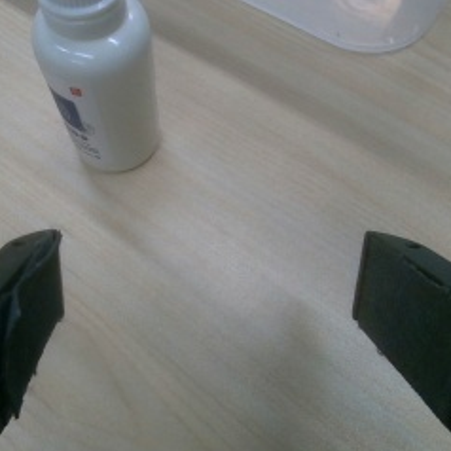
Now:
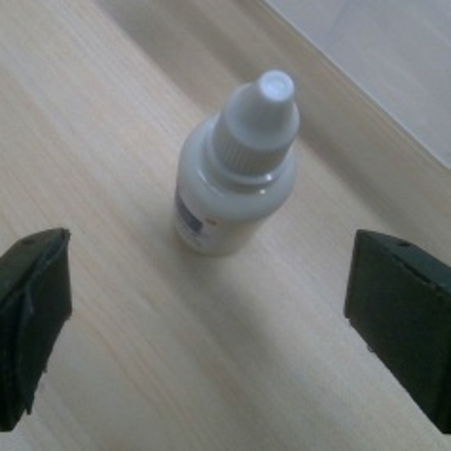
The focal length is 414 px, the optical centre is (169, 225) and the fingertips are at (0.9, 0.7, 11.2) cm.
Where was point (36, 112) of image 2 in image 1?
out of view
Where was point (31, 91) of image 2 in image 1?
out of view
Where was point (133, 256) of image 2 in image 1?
[41, 192]
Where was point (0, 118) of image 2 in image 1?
out of view
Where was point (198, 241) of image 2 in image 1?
[93, 148]
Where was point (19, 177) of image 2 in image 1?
out of view
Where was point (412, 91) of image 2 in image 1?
out of view
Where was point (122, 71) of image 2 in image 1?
[7, 33]
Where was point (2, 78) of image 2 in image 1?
out of view
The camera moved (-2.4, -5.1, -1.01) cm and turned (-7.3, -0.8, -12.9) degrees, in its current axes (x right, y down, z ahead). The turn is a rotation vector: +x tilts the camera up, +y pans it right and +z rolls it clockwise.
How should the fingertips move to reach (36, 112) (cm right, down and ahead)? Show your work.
In image 1: out of view, so can't triangulate
Estimated depth ≈ 16.5 cm
Right of the camera = (x − centre x) × depth ÷ focal length = (36 − 169) × 16.5 ÷ 414 = -5.3 cm
Down from the camera = (y − centre y) × depth ÷ focal length = (112 − 225) × 16.5 ÷ 414 = -4.5 cm
From the fingertips = (right, down, depth) − fingertips = (-5.3, -4.5, 16.5) − (0.9, 0.7, 11.2) = (-6.2, -5.2, 5.3) cm
Would closing now pinch that exact spot? no
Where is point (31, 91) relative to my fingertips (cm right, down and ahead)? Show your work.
In image 1: out of view, so can't triangulate
Estimated depth ≈ 16.7 cm
Right of the camera = (x − centre x) × depth ÷ focal length = (31 − 169) × 16.7 ÷ 414 = -5.6 cm
Down from the camera = (y − centre y) × depth ÷ focal length = (91 − 225) × 16.7 ÷ 414 = -5.4 cm
From the fingertips = (right, down, depth) − fingertips = (-5.6, -5.4, 16.7) − (0.9, 0.7, 11.2) = (-6.5, -6.1, 5.5) cm
Would closing now pinch that exact spot? no
